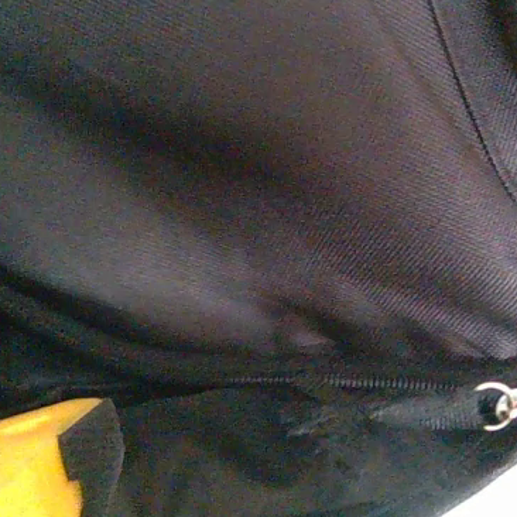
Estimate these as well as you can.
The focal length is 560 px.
Q1. Would reaching the backpack near (468, 120) require the gripper fingertips to move farther than 40 mm in a straight line?
A1. Yes.

Q2. do the fingertips overshoot the silver zip slider near (516, 403) when the gripper goes 90 mm forward?
A2. Yes.

Q3. if the gripper stays where it is, does the silver zip slider near (516, 403) have to go left to line up with it?
A3. Yes.

